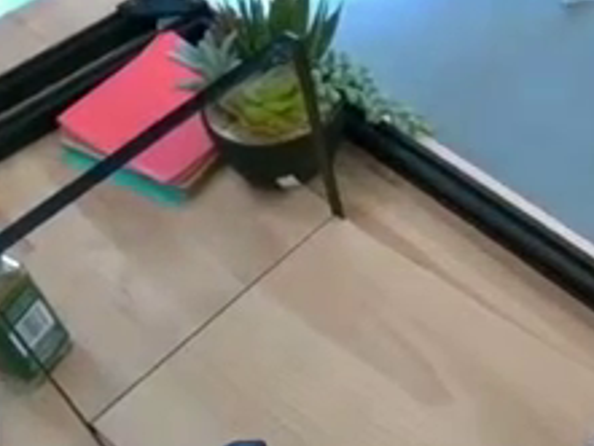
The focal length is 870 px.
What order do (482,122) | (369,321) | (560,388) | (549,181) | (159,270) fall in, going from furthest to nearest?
1. (482,122)
2. (549,181)
3. (159,270)
4. (369,321)
5. (560,388)

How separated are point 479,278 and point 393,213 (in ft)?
0.282

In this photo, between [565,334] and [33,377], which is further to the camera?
[33,377]

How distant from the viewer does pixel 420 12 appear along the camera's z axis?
7.228ft

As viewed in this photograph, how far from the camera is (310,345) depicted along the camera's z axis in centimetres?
49.7

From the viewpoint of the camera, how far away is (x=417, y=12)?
7.235 feet

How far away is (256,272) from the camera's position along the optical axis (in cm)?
60.3

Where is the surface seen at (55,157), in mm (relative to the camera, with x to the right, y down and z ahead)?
(-188, -50, 728)

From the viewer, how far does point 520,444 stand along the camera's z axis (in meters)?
0.428

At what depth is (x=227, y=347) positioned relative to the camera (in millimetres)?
508

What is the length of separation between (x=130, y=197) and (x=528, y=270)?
30.4cm

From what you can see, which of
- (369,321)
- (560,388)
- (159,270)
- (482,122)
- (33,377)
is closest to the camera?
(560,388)

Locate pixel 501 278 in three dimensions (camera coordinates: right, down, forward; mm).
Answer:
(135, 36, 561)

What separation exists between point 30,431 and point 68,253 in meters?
0.147

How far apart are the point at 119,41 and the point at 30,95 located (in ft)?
0.292

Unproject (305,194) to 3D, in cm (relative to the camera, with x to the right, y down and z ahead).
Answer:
(0.8, -2.0, 64.8)

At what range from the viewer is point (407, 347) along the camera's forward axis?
484 millimetres

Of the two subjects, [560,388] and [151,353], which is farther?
[151,353]

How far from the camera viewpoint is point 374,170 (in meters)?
0.654

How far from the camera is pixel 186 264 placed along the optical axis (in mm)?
621

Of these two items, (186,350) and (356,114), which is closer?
(186,350)

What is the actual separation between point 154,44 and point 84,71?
0.208 ft

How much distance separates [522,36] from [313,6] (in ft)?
5.094
